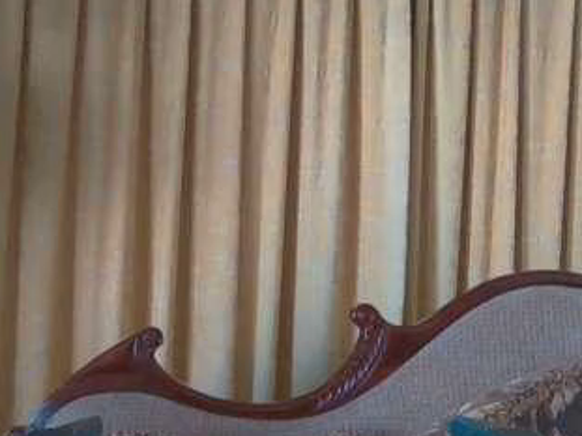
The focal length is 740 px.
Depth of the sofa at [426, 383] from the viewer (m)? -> Roughly 1.89 m.
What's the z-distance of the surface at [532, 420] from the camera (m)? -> Roughly 1.68 m.
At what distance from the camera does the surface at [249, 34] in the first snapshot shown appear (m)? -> Roughly 2.46 m.
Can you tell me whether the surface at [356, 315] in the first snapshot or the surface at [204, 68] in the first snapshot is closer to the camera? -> The surface at [356, 315] in the first snapshot.
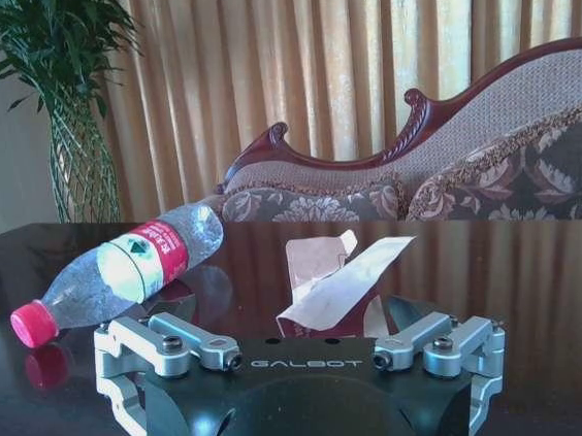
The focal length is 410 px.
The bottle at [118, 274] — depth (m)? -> Roughly 0.34 m.
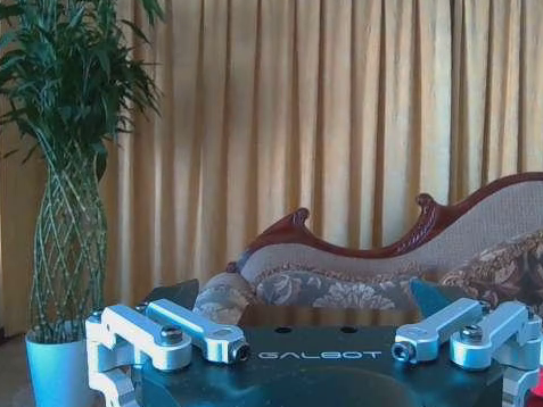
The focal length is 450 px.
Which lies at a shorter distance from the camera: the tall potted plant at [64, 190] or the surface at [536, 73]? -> The tall potted plant at [64, 190].
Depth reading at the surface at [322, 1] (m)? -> Roughly 2.49 m.
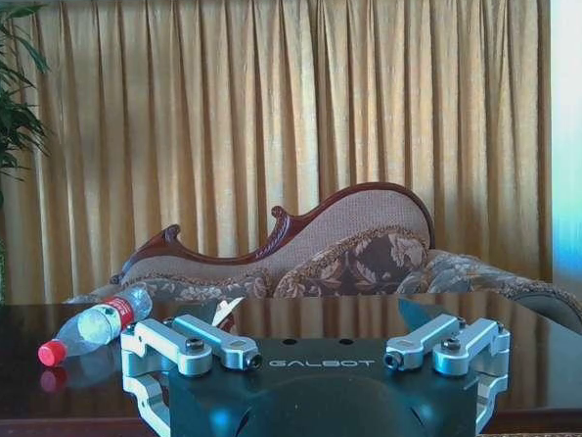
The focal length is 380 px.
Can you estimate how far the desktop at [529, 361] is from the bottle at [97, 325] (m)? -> Roughly 0.62 m.
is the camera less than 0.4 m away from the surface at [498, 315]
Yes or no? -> No.
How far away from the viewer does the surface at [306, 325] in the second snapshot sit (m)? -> Roughly 0.30 m.
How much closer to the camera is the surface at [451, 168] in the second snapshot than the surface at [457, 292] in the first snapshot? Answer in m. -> 1.17 m.
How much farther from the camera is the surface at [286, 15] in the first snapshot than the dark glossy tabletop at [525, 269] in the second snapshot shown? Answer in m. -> 2.13 m.
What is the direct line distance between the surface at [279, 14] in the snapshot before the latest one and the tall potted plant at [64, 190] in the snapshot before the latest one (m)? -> Roughly 1.50 m.
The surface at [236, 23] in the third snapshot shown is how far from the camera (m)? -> Roughly 2.53 m.
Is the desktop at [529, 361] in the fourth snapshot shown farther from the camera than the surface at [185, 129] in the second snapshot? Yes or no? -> No.
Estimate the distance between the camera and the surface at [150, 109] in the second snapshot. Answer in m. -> Roughly 2.48 m.
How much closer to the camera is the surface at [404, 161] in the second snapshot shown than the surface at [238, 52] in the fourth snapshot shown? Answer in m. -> 0.89 m.
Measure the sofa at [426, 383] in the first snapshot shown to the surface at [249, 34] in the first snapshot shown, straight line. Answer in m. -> Roughly 1.27 m.
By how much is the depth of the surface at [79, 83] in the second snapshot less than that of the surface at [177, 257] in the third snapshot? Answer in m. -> 0.85 m.
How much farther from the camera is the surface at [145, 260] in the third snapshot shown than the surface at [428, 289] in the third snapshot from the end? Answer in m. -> 2.32 m.
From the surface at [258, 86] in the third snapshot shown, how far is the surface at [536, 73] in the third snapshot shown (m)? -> Roughly 1.58 m.
